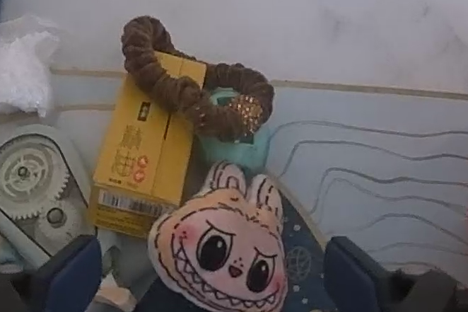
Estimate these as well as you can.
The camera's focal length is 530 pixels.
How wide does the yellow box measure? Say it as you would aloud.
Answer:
Three centimetres.
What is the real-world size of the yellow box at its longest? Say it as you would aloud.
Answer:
Five centimetres.
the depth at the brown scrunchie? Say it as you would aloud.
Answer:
Nineteen centimetres.
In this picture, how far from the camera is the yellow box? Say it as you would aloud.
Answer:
Nineteen centimetres.
